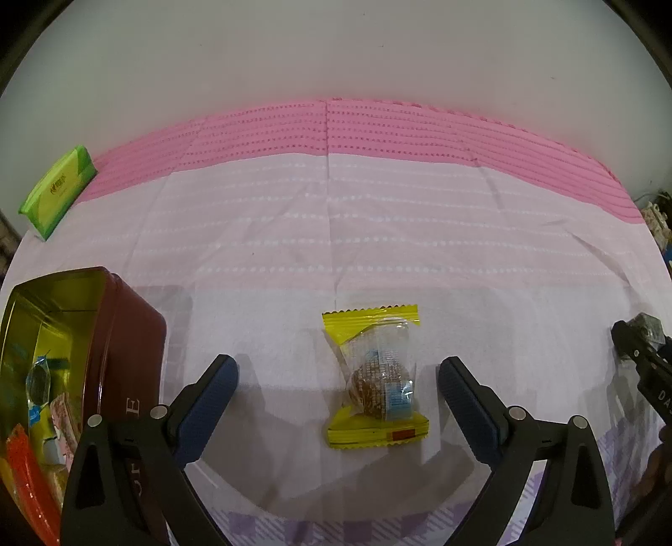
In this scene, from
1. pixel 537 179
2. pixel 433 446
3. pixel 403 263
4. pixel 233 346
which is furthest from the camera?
pixel 537 179

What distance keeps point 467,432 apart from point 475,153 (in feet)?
0.784

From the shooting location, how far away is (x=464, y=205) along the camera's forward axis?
0.163 meters

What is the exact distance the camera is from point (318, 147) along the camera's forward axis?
19.8 centimetres

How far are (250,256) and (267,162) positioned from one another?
0.094 meters

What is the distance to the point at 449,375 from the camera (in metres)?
0.094

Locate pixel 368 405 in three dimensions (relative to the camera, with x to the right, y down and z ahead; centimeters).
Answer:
(1.3, 4.7, 9.2)

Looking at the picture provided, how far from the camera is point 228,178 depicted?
180 millimetres

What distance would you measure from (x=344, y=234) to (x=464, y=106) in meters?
0.291

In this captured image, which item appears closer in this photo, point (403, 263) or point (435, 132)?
point (403, 263)

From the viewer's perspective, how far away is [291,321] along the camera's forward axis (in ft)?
0.397

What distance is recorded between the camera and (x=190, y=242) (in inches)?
5.81

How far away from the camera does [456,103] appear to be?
0.256 meters

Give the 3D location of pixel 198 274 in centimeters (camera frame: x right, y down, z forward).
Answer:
(-8.0, -0.5, 13.5)

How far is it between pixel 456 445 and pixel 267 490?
85 millimetres

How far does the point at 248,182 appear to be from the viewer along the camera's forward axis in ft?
0.575

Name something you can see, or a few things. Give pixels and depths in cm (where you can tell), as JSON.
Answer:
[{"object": "dark red tin", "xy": [122, 348], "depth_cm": 7.8}, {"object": "yellow-edged clear snack packet", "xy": [375, 380]}, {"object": "green packet", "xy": [57, 191]}]

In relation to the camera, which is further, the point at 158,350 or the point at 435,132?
the point at 435,132
